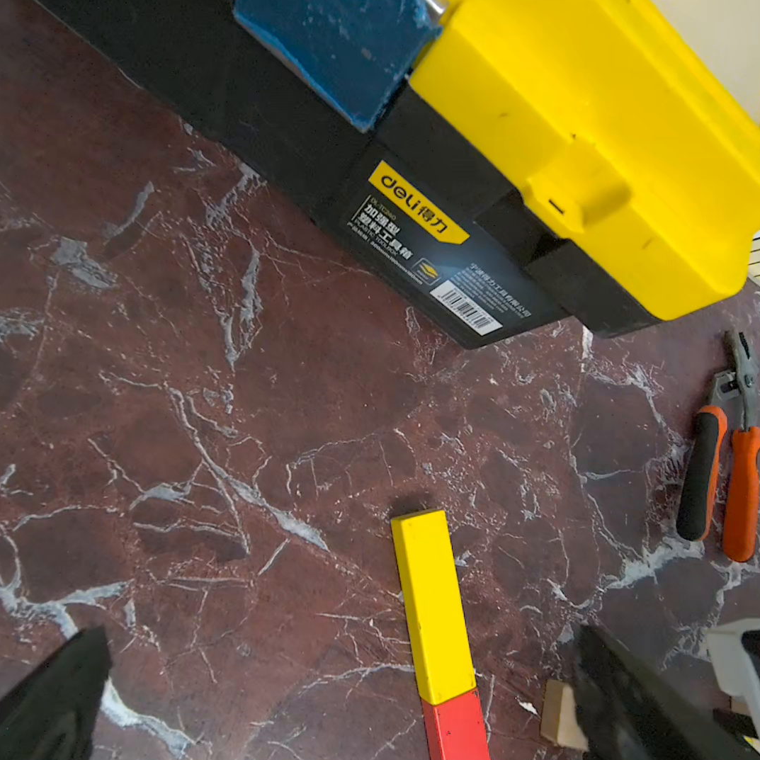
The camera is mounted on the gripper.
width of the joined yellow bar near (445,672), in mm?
That'd be about 32 mm.
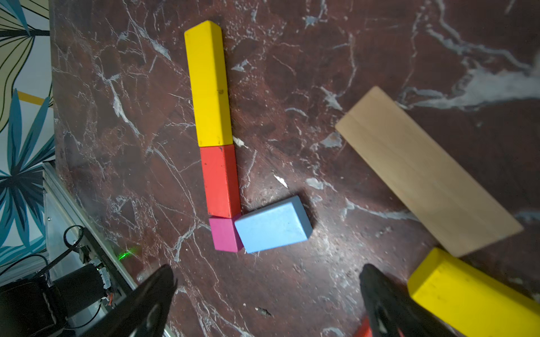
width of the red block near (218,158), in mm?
That'd be about 32 mm.
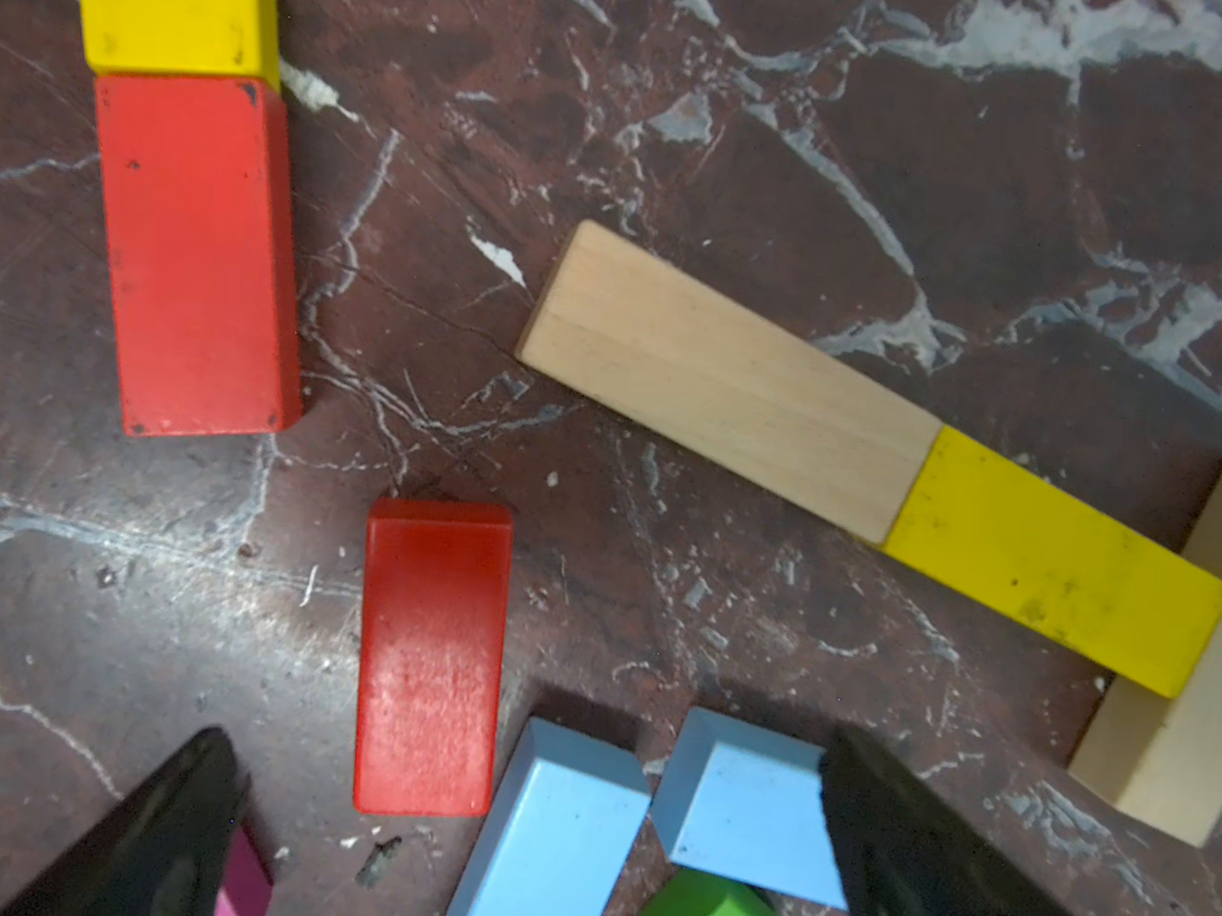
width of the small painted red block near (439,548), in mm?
That'd be about 29 mm.
